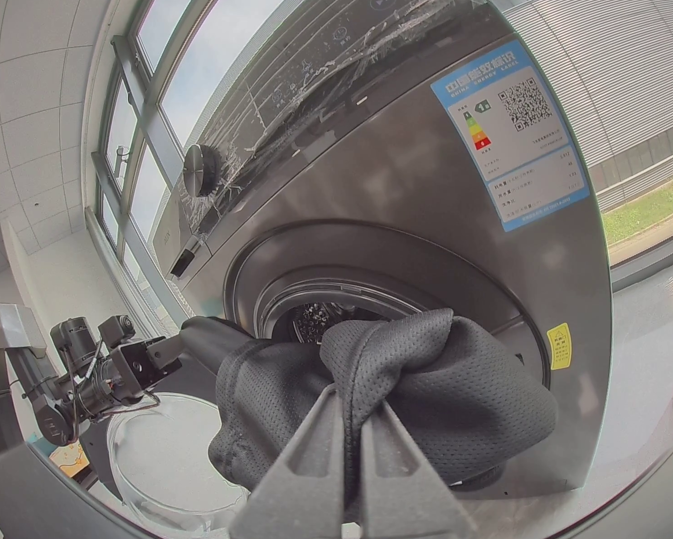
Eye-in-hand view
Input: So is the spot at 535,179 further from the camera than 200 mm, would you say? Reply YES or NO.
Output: NO
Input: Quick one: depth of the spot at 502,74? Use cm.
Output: 9.5 cm
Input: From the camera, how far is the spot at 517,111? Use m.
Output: 0.102 m
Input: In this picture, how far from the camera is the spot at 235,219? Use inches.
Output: 9.7 in
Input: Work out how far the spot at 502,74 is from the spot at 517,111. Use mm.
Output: 25 mm
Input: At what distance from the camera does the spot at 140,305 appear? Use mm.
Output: 2802 mm
